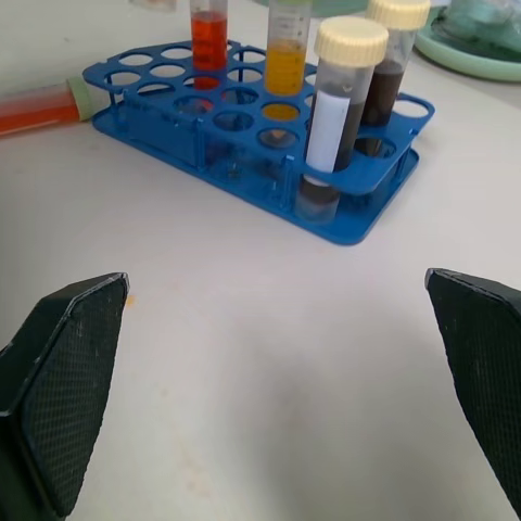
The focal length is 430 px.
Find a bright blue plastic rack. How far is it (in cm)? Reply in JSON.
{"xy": [211, 132], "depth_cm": 27.4}
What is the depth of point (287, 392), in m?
0.195
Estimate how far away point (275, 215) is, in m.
0.285
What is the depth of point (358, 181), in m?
0.238
